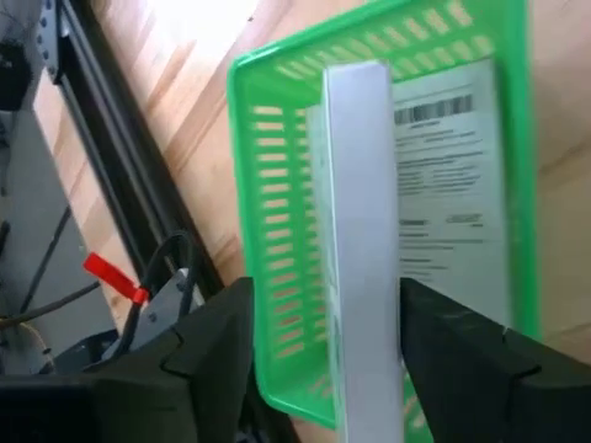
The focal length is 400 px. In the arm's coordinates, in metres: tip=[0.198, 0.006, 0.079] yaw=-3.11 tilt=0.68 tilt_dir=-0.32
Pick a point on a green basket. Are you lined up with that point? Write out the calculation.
Green basket: pixel (287, 222)
Going straight down, the gripper lands at: (412, 255)
Offset right in the picture ≈ -0.058 m
Offset up in the picture ≈ 0.011 m
Picture right, in the arm's axes = (cos(yaw), sin(yaw)) = (cos(-3.11), sin(-3.11)) = (-1.000, -0.032)
Picture up, in the arm's axes = (-sin(yaw), cos(yaw)) = (0.032, -1.000)
Move = offset right × picture right + offset up × picture up = -0.058 × (-1.000, -0.032) + 0.011 × (0.032, -1.000) = (0.058, -0.009) m
Goal = tip + move = (0.198, 0.006) + (0.058, -0.009) = (0.256, -0.003) m
Distance to move = √(0.058² + (-0.009)²) = 0.059 m
Lined up (within 0.02 m)? 0.059 ≥ 0.02, so no
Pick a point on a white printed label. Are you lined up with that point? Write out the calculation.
White printed label: pixel (445, 185)
Going straight down, the gripper lands at: (412, 255)
Offset right in the picture ≈ 0.012 m
Offset up in the picture ≈ 0.029 m
Picture right, in the arm's axes = (cos(yaw), sin(yaw)) = (cos(-3.11), sin(-3.11)) = (-1.000, -0.032)
Picture up, in the arm's axes = (-sin(yaw), cos(yaw)) = (0.032, -1.000)
Move = offset right × picture right + offset up × picture up = 0.012 × (-1.000, -0.032) + 0.029 × (0.032, -1.000) = (-0.011, -0.029) m
Goal = tip + move = (0.198, 0.006) + (-0.011, -0.029) = (0.187, -0.023) m
Distance to move = √((-0.011)² + (-0.029)²) = 0.031 m
Lined up (within 0.02 m)? 0.031 ≥ 0.02, so no
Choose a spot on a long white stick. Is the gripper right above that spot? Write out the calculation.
Long white stick: pixel (360, 246)
Going straight down, the gripper lands at: (412, 255)
Offset right in the picture ≈ 0.016 m (measured in the arm's xy plane; from this camera angle, the point appears left of the landing spot)
Offset up in the picture ≈ 0.017 m
Picture right, in the arm's axes = (cos(yaw), sin(yaw)) = (cos(-3.11), sin(-3.11)) = (-1.000, -0.032)
Picture up, in the arm's axes = (-sin(yaw), cos(yaw)) = (0.032, -1.000)
Move = offset right × picture right + offset up × picture up = 0.016 × (-1.000, -0.032) + 0.017 × (0.032, -1.000) = (-0.015, -0.018) m
Goal = tip + move = (0.198, 0.006) + (-0.015, -0.018) = (0.183, -0.012) m
Distance to move = √((-0.015)² + (-0.018)²) = 0.023 m
Lined up (within 0.02 m)? 0.023 ≥ 0.02, so no
